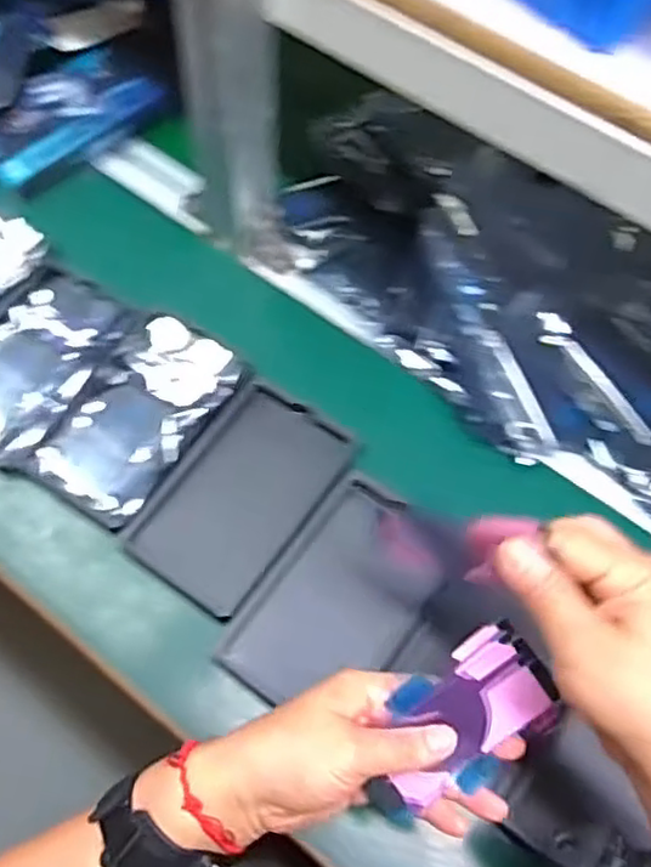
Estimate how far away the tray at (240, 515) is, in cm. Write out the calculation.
Endpoints: (311, 411), (171, 588)
Actual size ≈ 15.4 cm
Size in the image = sqrt((311 - 171)^2 + (588 - 411)^2) = 226 px
Focal length ≈ 780 px
Distance from the camera = focal length * actual size / size in the image = 780 * 15.4 / 226 = 53.2 cm
